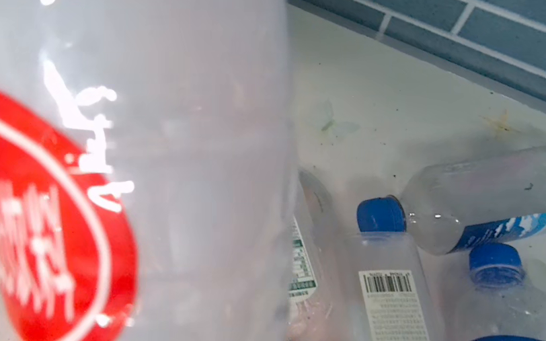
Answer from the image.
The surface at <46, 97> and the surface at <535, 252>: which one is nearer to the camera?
surface at <46, 97>
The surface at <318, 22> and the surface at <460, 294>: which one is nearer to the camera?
surface at <460, 294>
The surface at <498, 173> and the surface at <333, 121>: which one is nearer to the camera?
surface at <498, 173>
